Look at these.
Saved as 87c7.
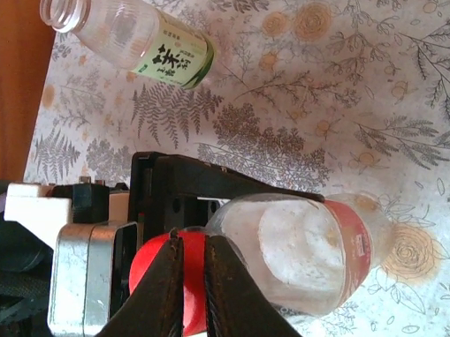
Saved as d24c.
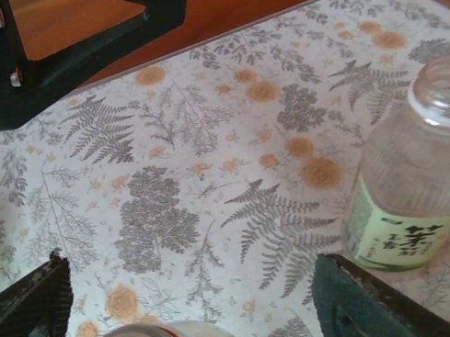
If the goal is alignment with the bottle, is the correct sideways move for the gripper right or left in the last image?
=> right
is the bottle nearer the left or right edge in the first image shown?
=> left
